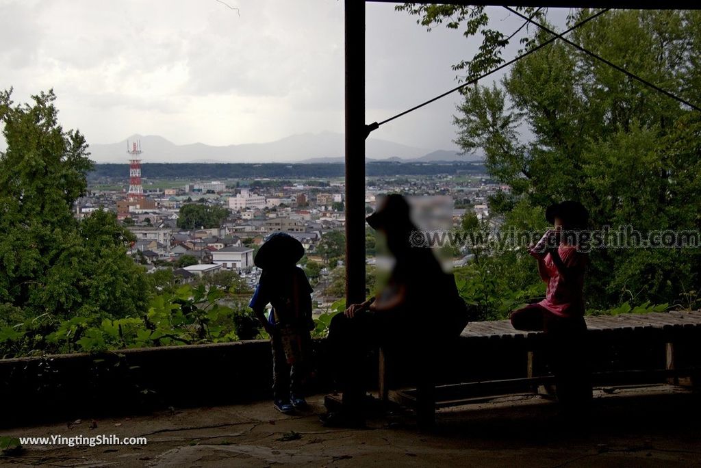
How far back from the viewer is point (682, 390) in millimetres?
5875

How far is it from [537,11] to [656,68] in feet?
56.8

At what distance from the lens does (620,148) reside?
23.6 metres

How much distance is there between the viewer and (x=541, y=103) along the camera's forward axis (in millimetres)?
25656

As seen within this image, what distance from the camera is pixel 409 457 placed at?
159 inches

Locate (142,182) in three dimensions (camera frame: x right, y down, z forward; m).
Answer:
(-6.08, -1.51, 19.91)

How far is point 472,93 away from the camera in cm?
2567

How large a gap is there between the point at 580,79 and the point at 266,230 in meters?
17.5

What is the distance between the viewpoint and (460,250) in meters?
17.4

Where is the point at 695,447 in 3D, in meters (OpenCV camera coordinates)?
(2.19, 1.35, 4.32)

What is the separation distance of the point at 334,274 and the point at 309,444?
448 cm

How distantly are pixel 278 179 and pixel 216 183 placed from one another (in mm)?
3388

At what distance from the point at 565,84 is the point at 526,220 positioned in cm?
619

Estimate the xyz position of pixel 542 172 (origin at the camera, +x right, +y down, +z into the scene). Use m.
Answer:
(7.41, -2.39, 26.31)

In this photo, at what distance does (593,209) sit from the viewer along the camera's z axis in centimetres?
2469

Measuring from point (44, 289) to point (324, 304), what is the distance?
915 inches

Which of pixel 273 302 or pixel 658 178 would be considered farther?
pixel 658 178

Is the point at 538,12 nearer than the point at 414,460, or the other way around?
the point at 414,460

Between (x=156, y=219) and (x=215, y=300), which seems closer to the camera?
(x=215, y=300)

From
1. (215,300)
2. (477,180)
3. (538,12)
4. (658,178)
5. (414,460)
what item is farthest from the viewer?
(658,178)

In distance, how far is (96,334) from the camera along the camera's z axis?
5.97 meters

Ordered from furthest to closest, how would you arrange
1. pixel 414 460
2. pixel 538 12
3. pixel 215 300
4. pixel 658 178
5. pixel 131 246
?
pixel 131 246 > pixel 658 178 > pixel 538 12 > pixel 215 300 > pixel 414 460

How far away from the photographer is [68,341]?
19.9ft
